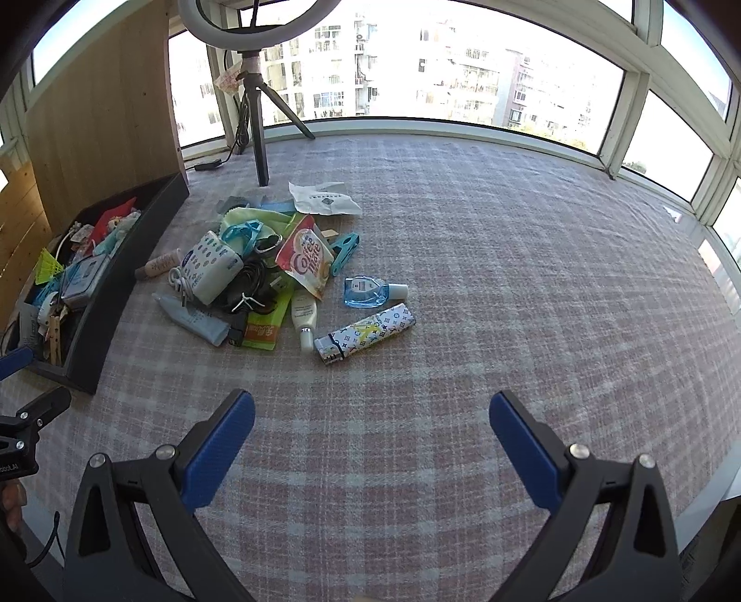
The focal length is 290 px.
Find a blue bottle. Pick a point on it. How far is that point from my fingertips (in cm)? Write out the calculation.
Where the fingertips would meet: at (373, 387), depth ≈ 12.9 cm
Blue bottle: at (364, 291), depth ≈ 24.3 cm
Ahead = object depth - fingertip depth = 24.3 - 12.9 = 11.4 cm
Right of the fingertips ≈ -0.7 cm
Down from the fingertips ≈ -5.1 cm
Total distance = sqrt(ahead^2 + right^2 + down^2) = sqrt(11.4^2 + (-0.7)^2 + (-5.1)^2) = 12.5 cm
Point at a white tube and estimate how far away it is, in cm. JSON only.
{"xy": [191, 318], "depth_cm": 23.0}
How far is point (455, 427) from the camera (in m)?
0.188
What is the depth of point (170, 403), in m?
0.190
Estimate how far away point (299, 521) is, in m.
0.148
